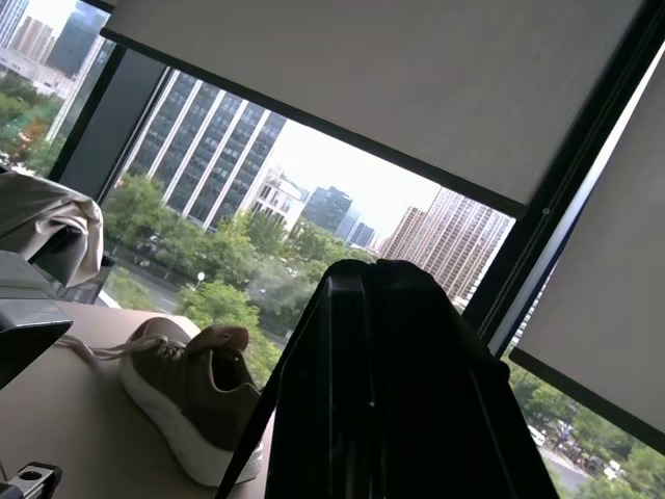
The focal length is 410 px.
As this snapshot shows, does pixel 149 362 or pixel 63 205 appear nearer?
pixel 149 362

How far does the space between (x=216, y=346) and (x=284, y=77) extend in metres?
0.595

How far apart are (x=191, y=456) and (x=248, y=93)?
2.278ft

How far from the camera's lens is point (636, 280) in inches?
22.75

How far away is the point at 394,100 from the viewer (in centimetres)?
73.1

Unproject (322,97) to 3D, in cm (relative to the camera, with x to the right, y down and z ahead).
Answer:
(-1.4, -30.0, 78.4)

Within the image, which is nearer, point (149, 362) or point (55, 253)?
point (149, 362)

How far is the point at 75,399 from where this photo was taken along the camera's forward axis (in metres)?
0.404

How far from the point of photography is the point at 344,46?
2.530ft

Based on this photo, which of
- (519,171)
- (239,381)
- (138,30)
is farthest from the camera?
(138,30)

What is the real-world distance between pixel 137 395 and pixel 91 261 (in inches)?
22.27

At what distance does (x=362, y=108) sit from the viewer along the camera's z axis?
75.3 cm

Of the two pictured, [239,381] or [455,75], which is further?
[455,75]

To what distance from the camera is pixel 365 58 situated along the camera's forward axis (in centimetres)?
75.5

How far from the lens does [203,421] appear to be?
1.232 ft

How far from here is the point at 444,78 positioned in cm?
70.2

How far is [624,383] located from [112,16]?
1.253m

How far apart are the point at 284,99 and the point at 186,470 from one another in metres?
0.673

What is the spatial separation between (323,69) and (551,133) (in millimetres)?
423

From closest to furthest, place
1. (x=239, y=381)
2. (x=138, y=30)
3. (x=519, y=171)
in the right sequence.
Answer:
(x=239, y=381) < (x=519, y=171) < (x=138, y=30)

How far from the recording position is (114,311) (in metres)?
0.687

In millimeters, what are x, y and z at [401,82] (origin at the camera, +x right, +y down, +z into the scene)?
(128, -305, 727)

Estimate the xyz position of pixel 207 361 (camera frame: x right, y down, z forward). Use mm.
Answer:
(-122, 107, 409)
